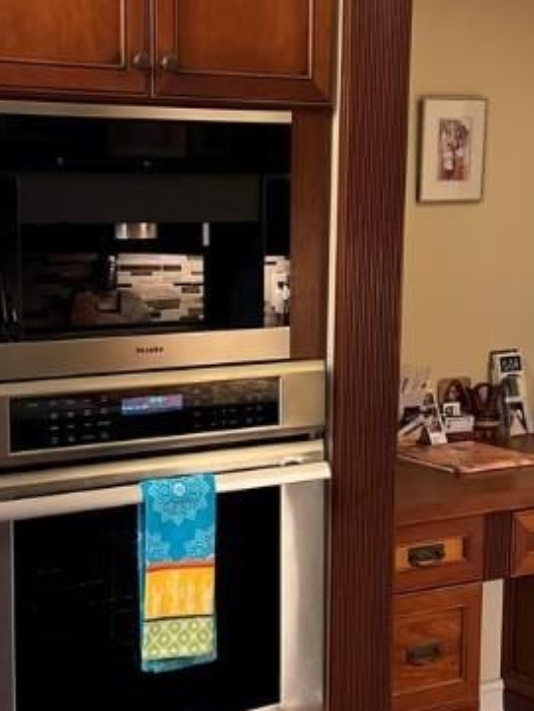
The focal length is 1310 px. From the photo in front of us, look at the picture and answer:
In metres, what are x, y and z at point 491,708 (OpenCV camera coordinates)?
(0.64, 1.01, 3.78)

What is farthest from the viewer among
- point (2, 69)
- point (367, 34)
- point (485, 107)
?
point (485, 107)

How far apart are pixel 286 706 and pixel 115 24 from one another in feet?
4.35

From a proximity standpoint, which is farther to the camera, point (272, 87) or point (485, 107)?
point (485, 107)

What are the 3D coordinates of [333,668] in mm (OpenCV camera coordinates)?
(133, 624, 2609)

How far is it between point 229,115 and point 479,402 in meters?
1.44

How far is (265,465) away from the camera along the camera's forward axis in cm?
246

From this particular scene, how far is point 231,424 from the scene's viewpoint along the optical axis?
8.02 ft

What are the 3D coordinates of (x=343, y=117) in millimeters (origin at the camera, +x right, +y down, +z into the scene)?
(145, -453, 2509)

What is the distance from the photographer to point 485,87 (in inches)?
139

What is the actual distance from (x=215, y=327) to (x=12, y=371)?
427mm

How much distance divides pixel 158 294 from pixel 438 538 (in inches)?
34.2

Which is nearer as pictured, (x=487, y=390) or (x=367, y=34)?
(x=367, y=34)

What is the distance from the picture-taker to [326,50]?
97.8 inches

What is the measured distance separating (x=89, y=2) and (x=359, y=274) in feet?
2.41

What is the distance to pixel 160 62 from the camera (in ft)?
7.51

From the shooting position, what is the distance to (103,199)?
89.8 inches

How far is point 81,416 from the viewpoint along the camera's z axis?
226cm

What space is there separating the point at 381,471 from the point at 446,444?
2.76 ft

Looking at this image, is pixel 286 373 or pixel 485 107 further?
pixel 485 107

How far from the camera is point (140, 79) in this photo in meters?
2.28

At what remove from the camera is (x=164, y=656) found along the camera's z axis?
237 cm

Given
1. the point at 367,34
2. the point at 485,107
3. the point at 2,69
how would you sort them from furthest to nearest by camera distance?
the point at 485,107 → the point at 367,34 → the point at 2,69
